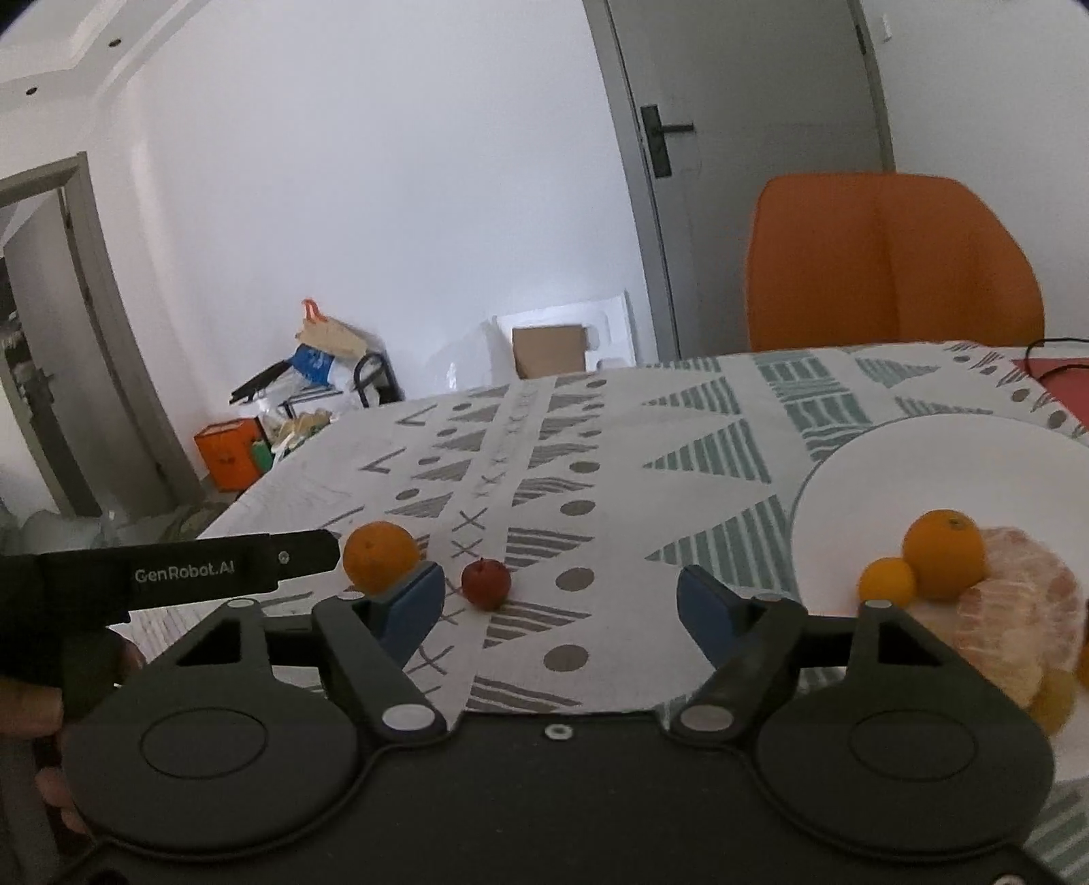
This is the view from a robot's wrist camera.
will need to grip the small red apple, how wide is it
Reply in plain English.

That'd be about 24 mm.

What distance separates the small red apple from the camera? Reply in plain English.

Somewhere near 231 mm.

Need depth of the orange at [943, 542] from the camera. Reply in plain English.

That's 151 mm.

